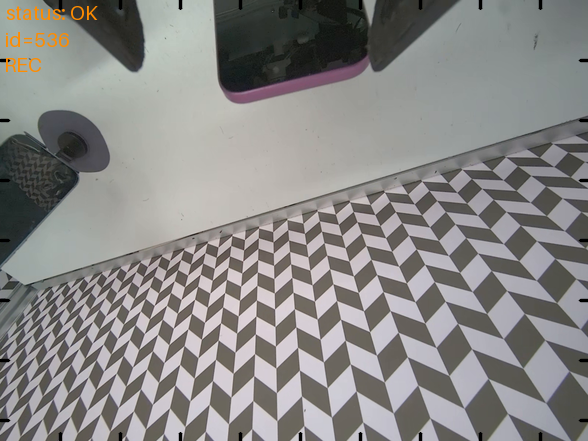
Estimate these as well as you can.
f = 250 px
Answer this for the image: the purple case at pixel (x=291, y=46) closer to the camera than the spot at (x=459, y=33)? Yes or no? Yes
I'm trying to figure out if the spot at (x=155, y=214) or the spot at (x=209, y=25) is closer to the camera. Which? spot at (x=209, y=25)
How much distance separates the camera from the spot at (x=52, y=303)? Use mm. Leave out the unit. 453
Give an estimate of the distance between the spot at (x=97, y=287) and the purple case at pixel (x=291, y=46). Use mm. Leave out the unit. 540
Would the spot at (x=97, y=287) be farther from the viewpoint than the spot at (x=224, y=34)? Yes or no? Yes
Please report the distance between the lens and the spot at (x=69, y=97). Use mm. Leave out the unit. 247
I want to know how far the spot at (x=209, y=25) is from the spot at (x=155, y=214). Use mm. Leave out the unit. 266
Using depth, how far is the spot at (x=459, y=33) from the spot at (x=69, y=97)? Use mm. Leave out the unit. 426
